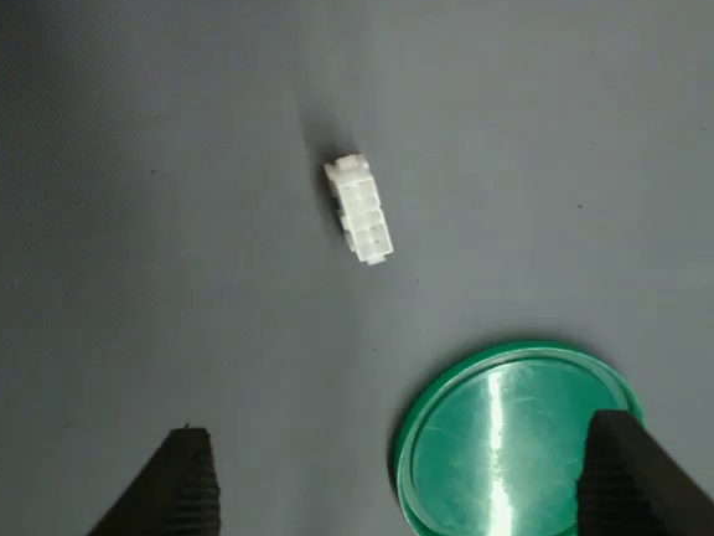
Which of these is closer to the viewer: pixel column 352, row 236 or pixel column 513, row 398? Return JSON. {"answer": "pixel column 352, row 236"}
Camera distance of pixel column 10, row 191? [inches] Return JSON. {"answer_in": 8.0}
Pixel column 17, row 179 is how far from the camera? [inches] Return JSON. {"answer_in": 7.9}
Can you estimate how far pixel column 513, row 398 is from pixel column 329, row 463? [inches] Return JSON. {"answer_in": 2.5}
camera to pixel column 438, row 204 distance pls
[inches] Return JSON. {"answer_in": 8.6}
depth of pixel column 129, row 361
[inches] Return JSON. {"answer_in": 8.8}
